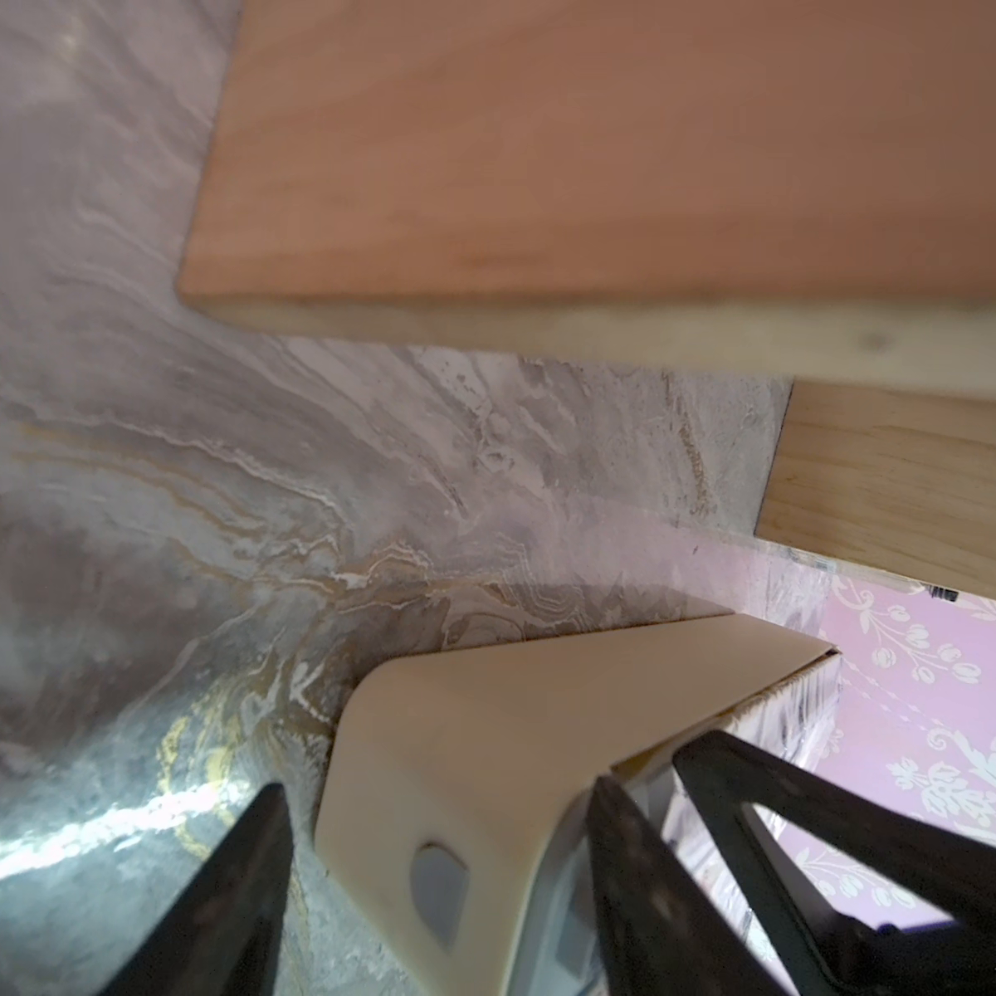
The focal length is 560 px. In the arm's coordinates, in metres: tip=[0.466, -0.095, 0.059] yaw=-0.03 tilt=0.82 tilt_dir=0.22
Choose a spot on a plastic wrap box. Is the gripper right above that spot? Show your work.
Plastic wrap box: pixel (479, 744)
Where the gripper would land: (300, 691)
Offset right in the picture ≈ 0.017 m
Offset up in the picture ≈ -0.002 m
Picture right, in the arm's axes = (cos(yaw), sin(yaw)) = (cos(-0.03), sin(-0.03)) = (1.000, -0.030)
Picture up, in the arm's axes = (-sin(yaw), cos(yaw)) = (0.030, 1.000)
Move = offset right × picture right + offset up × picture up = 0.017 × (1.000, -0.030) + (-0.002) × (0.030, 1.000) = (0.017, -0.003) m
New position = tip + move = (0.466, -0.095) + (0.017, -0.003) = (0.483, -0.098) m
Length of the move = √(0.017² + (-0.003)²) = 0.017 m
Lined up (within 0.02 m)? 0.017 < 0.02, so yes
